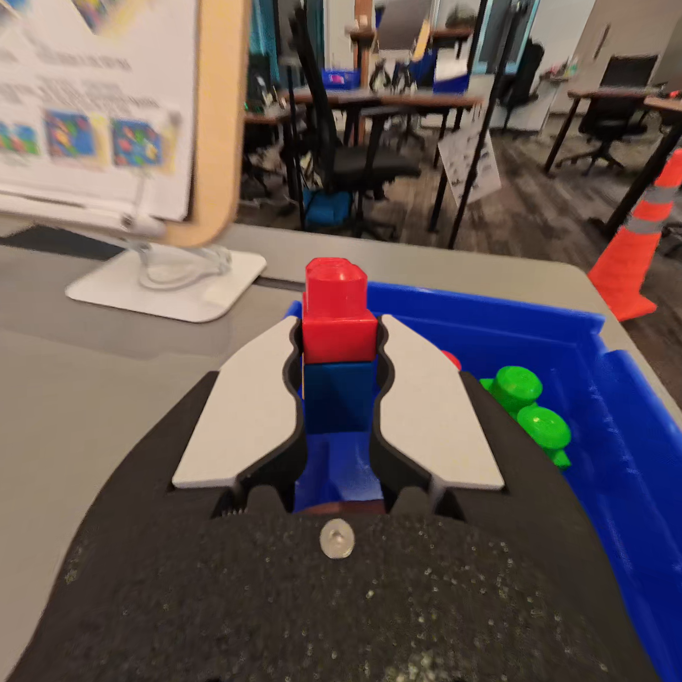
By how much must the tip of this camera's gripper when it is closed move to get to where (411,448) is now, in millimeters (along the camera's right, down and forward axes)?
(18, 36, -75)

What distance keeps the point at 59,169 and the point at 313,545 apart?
0.36m

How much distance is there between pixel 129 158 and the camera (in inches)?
9.19

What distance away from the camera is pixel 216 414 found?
7.7 centimetres

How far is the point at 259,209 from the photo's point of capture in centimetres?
242.5

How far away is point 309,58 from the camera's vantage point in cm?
126.5

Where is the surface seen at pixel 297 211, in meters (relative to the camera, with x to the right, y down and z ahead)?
(-0.364, -1.086, 2.393)

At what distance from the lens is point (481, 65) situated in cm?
103.5

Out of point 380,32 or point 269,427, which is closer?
point 269,427

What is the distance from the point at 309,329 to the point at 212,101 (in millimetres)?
216

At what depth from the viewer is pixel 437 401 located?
0.08 m

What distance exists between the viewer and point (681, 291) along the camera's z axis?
64.40 inches

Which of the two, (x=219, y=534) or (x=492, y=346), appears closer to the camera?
(x=219, y=534)

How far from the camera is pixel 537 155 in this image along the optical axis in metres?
3.95

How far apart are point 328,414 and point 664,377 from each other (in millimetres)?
1714

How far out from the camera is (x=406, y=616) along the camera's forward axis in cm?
4.1

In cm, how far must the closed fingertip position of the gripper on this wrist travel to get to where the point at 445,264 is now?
36.4

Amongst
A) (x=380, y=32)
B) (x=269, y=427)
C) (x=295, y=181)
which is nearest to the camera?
(x=269, y=427)

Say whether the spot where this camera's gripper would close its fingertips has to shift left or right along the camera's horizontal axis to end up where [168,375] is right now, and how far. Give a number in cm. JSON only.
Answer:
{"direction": "left", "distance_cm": 17.1}

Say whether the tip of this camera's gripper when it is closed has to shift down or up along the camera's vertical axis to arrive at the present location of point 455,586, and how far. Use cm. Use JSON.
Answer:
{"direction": "down", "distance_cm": 4.7}

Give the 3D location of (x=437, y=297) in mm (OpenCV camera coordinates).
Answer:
(73, -33, 215)

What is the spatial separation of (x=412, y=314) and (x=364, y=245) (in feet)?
0.98

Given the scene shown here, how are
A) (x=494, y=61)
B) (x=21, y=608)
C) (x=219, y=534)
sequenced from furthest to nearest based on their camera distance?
(x=494, y=61) > (x=21, y=608) > (x=219, y=534)

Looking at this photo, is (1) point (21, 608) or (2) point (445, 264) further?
(2) point (445, 264)

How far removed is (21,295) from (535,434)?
581 millimetres

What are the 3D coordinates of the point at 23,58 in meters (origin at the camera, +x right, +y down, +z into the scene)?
(-0.259, -0.230, 0.234)

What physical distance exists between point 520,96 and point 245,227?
18.942 feet
